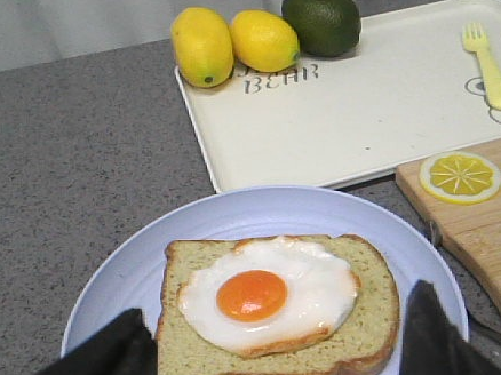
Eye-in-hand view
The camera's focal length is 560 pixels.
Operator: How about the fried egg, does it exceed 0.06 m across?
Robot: Yes.
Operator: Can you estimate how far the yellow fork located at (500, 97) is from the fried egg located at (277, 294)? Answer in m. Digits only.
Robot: 0.307
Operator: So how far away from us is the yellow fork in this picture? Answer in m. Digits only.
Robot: 0.500
